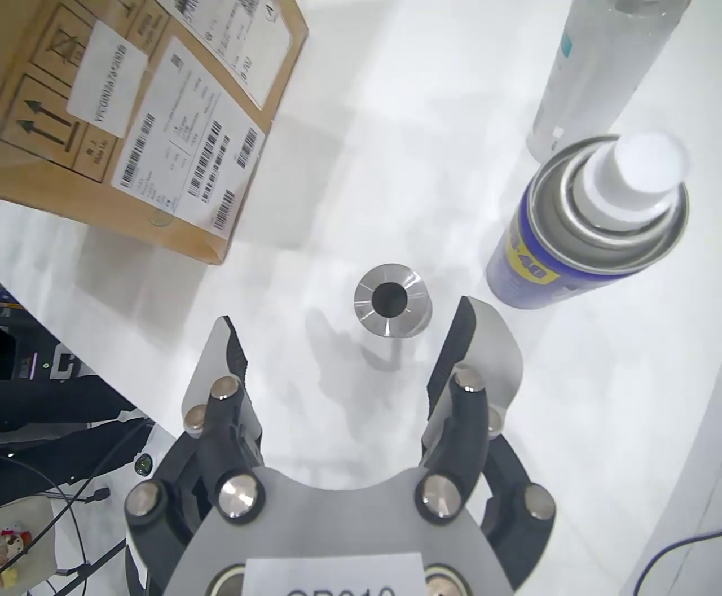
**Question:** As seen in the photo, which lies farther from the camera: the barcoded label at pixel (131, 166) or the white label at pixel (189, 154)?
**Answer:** The white label

